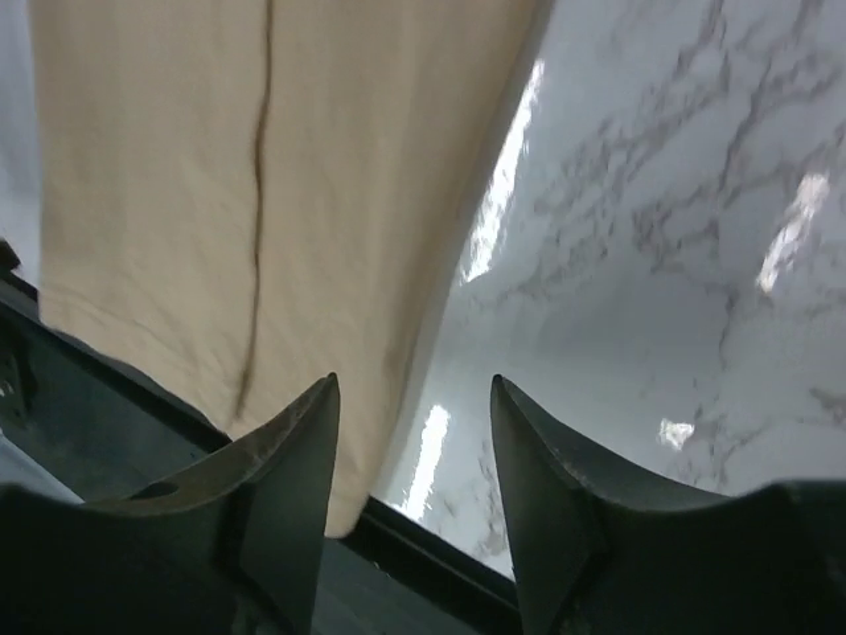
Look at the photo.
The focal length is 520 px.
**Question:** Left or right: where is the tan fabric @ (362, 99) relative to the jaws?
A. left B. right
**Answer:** A

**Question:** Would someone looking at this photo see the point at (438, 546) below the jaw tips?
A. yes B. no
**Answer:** A

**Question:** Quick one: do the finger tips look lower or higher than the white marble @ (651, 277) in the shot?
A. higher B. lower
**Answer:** B

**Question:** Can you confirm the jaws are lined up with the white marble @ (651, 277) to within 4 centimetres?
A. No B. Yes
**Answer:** A

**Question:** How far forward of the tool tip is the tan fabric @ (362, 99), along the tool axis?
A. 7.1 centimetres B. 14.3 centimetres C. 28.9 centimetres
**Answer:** A

